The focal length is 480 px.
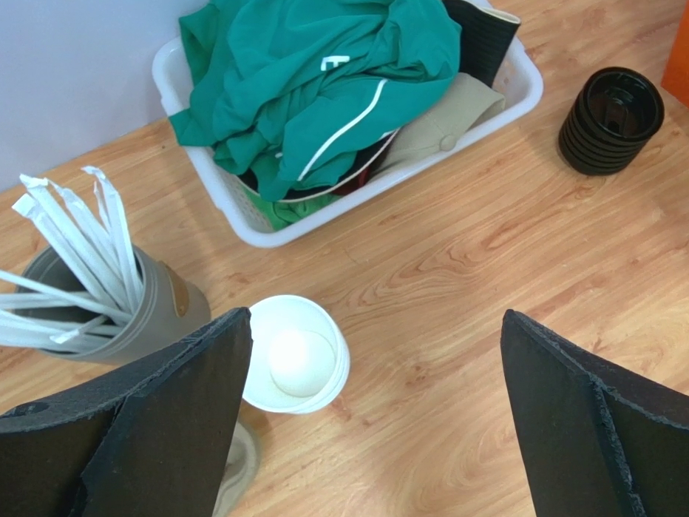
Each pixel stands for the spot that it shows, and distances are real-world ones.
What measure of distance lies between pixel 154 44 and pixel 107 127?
0.428 ft

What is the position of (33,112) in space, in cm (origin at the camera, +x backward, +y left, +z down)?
(-53.1, 32.9, -15.5)

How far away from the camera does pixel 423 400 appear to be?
499mm

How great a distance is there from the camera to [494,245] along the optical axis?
542mm

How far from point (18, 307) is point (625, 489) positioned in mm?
441

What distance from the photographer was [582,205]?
0.548 meters

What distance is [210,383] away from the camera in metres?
0.113

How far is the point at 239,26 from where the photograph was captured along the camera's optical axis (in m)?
0.441

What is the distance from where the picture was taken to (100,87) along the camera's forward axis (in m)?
0.542

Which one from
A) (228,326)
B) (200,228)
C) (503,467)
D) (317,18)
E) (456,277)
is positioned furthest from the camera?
(200,228)

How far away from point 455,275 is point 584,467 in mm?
458

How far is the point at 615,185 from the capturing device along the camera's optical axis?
0.552 metres

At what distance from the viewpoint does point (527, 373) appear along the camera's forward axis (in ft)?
0.390

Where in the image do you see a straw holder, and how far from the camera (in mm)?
[143,311], 395 mm

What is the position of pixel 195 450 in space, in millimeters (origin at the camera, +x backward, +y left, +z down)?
(-105, 32, 41)

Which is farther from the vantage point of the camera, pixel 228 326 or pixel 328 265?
pixel 328 265

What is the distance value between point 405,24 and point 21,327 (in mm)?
381

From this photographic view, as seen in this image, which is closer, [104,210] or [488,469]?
[104,210]
